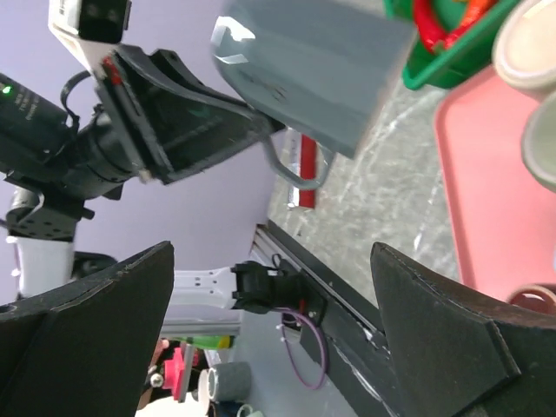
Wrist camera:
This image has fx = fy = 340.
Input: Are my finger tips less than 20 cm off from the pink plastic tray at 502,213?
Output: Nope.
